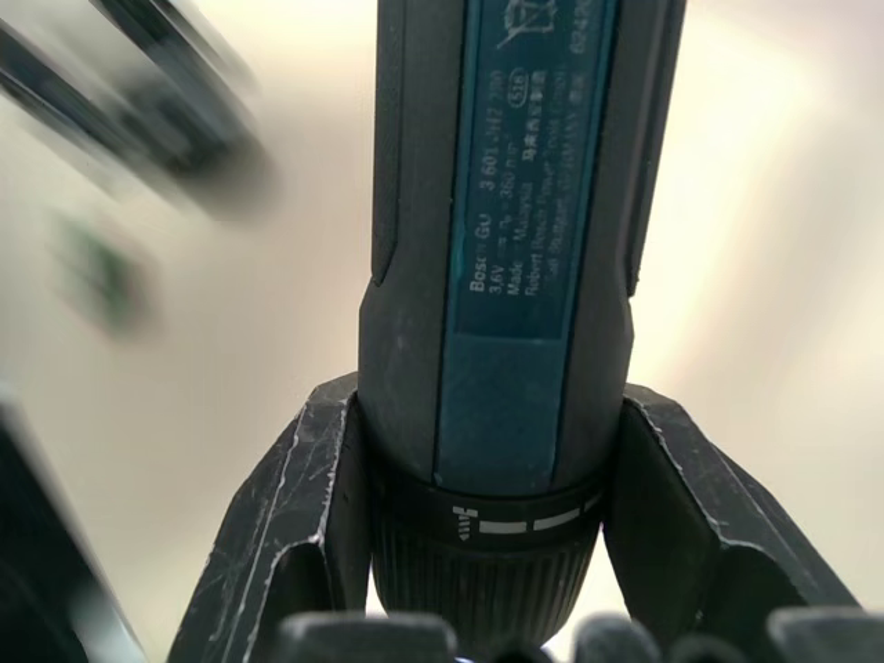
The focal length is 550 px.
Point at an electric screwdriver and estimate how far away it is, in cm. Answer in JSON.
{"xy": [520, 109], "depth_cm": 5.7}
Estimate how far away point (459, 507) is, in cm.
7.0
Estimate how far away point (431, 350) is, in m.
0.065
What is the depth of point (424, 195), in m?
0.062
